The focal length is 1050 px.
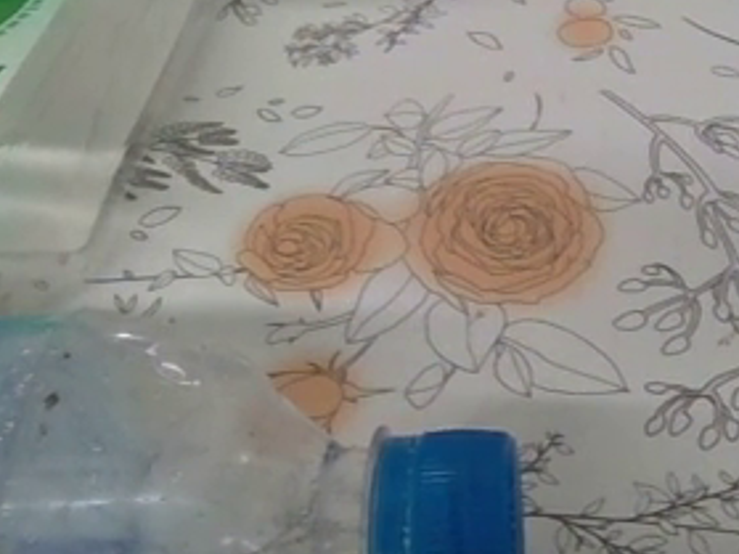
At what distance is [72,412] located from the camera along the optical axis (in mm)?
133

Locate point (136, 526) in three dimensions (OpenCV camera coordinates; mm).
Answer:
(-27, 29, 125)

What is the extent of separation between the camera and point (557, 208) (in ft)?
0.703

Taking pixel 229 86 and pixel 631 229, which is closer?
pixel 631 229

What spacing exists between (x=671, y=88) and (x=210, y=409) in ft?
0.466

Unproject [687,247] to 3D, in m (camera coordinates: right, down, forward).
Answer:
(0.063, -0.006, 0.203)

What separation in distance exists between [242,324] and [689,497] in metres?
0.090

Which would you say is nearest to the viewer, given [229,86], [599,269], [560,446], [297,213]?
[560,446]

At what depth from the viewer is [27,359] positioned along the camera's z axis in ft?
0.452

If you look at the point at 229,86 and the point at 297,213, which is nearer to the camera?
the point at 297,213

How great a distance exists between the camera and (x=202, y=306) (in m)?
0.211

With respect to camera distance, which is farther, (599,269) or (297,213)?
(297,213)

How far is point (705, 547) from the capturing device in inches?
6.49

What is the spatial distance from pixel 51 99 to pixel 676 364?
127 mm

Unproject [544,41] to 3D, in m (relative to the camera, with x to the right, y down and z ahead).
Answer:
(0.042, -0.057, 0.248)

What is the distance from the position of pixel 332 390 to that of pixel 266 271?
3.3cm

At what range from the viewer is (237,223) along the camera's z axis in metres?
0.224

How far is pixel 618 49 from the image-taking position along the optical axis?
24.3 cm

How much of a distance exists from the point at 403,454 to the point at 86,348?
0.044 m

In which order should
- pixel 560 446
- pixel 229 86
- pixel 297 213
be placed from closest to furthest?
pixel 560 446
pixel 297 213
pixel 229 86

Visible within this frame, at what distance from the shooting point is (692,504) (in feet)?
0.556

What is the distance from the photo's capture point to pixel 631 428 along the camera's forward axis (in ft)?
0.592

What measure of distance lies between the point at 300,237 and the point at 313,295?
16 millimetres
